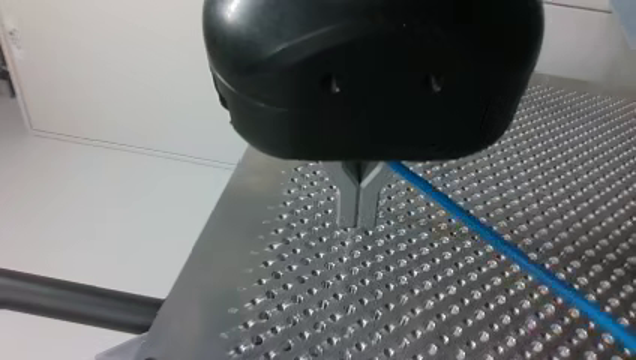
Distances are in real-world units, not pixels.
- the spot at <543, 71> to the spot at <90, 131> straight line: 1.44 m.
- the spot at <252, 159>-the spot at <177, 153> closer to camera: The spot at <252, 159>.
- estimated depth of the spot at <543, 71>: 1.26 m.
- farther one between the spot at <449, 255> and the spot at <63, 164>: The spot at <63, 164>.
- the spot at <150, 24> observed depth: 1.32 m.
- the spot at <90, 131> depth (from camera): 1.57 m.
